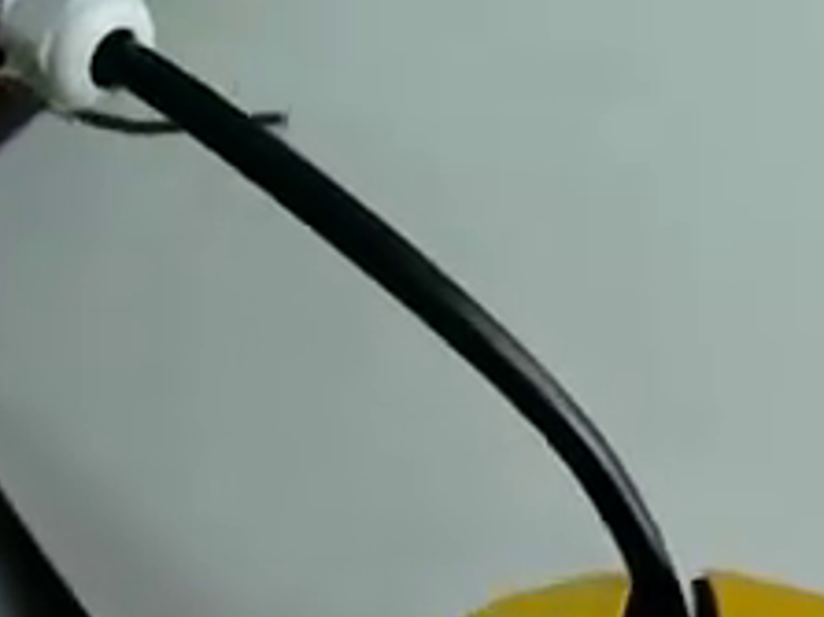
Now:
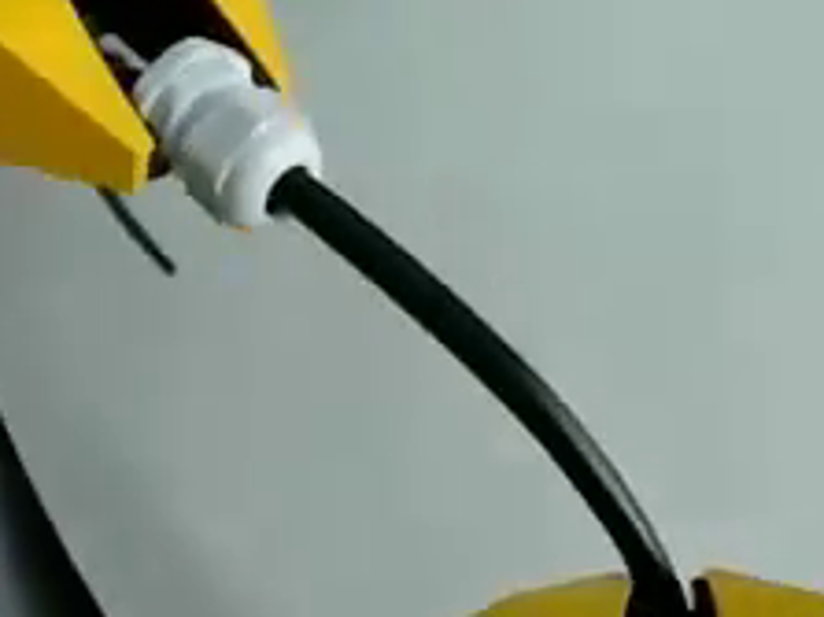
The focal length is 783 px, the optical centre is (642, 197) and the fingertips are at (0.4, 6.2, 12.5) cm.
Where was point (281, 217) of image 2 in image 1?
[113, 90]
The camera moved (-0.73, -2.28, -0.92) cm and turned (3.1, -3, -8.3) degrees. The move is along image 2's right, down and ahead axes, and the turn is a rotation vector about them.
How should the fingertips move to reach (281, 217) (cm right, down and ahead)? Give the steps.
In image 1: (113, 90)
Lens distortion: too large to triangulate
Estimated depth ~ 10.4 cm
Right of the camera ~ -5.2 cm
Down from the camera ~ 0.3 cm
From the fingertips = (right, down, depth) - fingertips = (-5.2, 0.3, 10.4) - (0.4, 6.2, 12.5) = (-5.6, -5.9, -2.1) cm
Between the fingers? no
